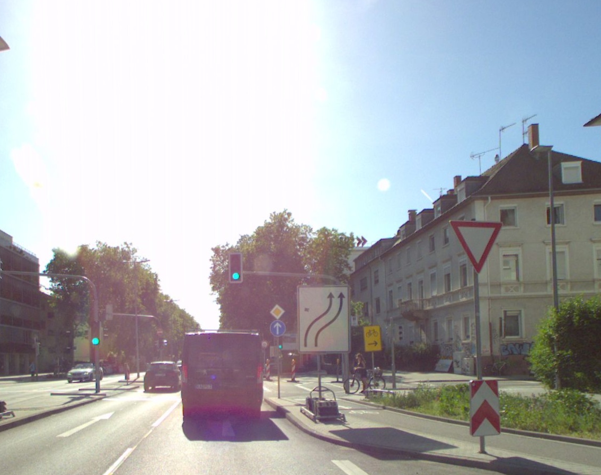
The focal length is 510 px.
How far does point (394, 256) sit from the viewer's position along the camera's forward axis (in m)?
53.3

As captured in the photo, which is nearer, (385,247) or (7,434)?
(7,434)

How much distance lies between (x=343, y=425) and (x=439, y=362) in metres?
33.1

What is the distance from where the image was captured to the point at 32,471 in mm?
5884

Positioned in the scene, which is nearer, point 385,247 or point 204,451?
point 204,451

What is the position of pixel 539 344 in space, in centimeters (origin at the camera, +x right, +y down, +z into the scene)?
(900, 420, 2146)

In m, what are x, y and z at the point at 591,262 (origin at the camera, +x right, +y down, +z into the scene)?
(18.03, 1.98, 37.15)

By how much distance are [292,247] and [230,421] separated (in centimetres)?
5478

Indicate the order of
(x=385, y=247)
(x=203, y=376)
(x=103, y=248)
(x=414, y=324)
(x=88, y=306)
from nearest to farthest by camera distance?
(x=203, y=376) → (x=414, y=324) → (x=385, y=247) → (x=88, y=306) → (x=103, y=248)

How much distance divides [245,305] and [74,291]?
2386cm

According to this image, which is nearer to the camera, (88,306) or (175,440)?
(175,440)

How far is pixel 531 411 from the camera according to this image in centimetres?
1063

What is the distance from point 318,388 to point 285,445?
1963cm

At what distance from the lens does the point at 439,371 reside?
40.8m

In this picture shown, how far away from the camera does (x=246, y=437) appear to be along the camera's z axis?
912 cm

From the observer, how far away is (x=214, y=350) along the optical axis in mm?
11844

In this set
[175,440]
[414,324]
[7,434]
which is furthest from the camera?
[414,324]

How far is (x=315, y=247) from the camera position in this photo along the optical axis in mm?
66773

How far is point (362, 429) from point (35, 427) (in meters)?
7.02

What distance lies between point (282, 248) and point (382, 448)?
57.1m

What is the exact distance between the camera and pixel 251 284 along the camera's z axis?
6316 cm

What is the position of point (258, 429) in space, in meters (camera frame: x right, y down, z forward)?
(-0.87, 3.89, 10.21)

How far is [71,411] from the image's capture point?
13.3 metres
